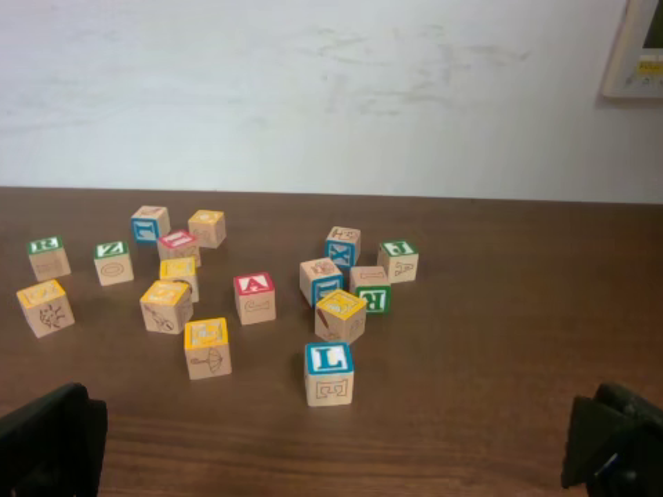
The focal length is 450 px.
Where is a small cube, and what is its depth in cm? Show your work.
Location: (42, 298)
Edges: (37, 285), (55, 330)
Size in pixels = sqrt((55 - 37)**2 + (330 - 285)**2) = 48 px
True size ~ 4.0 cm
Depth = focal length * true size / size in pixels = 450 * 4.0 / 48 = 37.5 cm
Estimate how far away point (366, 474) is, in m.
0.263
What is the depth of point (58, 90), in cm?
57.1
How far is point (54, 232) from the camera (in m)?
0.521
